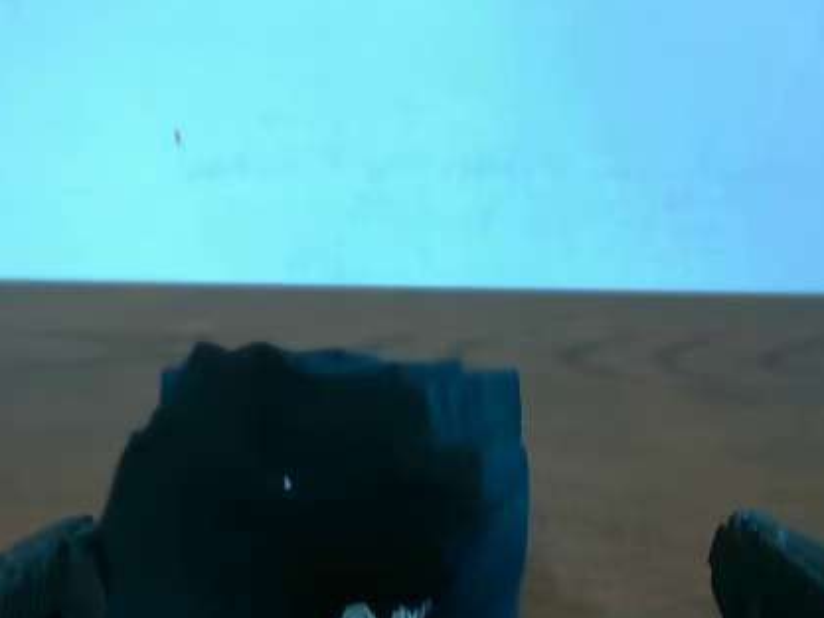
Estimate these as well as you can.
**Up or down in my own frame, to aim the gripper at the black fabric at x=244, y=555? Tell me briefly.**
It's down.

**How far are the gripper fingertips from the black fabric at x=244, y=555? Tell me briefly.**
Roughly 29 centimeters.

